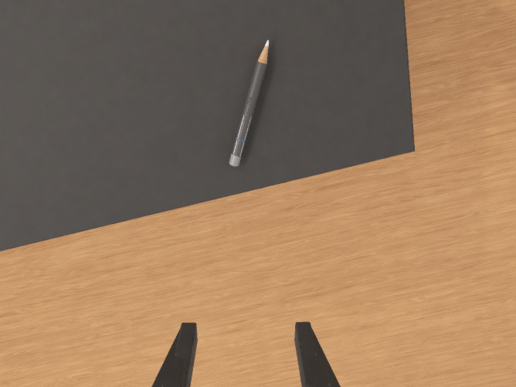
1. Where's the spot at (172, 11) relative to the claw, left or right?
left
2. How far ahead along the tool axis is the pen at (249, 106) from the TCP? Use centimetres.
24.0 centimetres
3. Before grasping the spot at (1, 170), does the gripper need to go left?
yes
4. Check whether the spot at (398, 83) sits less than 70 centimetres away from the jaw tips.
yes
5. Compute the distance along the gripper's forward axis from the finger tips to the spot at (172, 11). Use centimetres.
24.7 centimetres
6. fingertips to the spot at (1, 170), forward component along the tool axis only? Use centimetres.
24.8 centimetres
